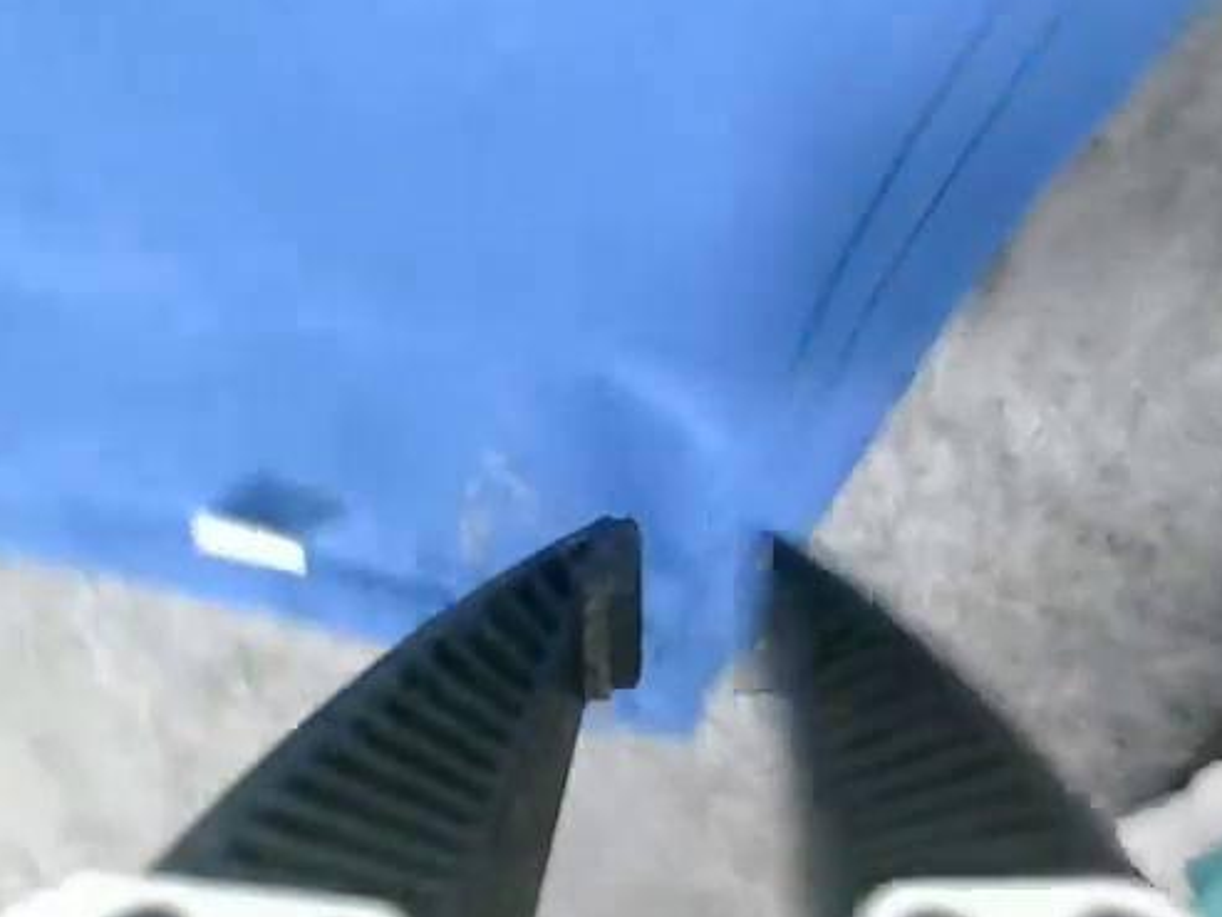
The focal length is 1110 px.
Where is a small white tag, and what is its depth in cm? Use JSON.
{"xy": [229, 539], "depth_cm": 19.0}
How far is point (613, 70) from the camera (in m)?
0.149
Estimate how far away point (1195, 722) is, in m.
0.202
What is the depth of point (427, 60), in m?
0.153
